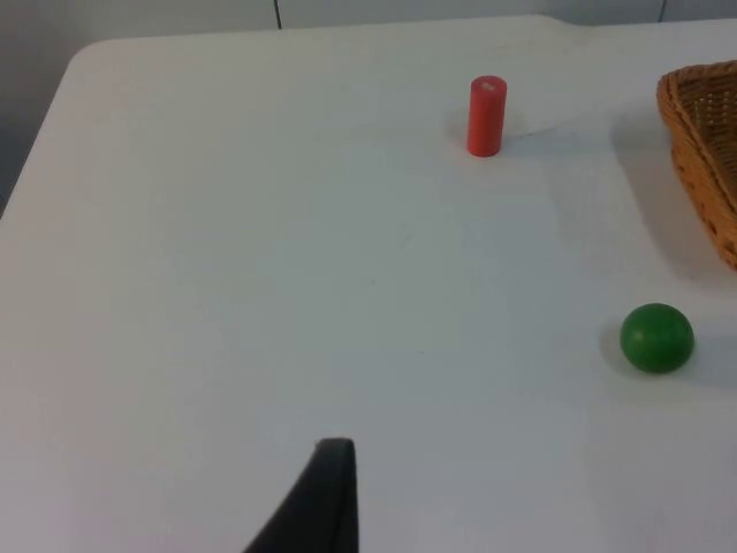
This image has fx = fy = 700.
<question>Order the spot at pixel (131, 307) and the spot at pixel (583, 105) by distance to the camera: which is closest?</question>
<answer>spot at pixel (131, 307)</answer>
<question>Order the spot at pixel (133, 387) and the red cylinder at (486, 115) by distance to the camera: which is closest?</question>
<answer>spot at pixel (133, 387)</answer>
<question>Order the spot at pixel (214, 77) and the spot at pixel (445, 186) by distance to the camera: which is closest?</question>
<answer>spot at pixel (445, 186)</answer>
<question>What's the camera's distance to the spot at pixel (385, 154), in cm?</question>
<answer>61.4</answer>
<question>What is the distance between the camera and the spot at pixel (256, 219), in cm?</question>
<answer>56.6</answer>
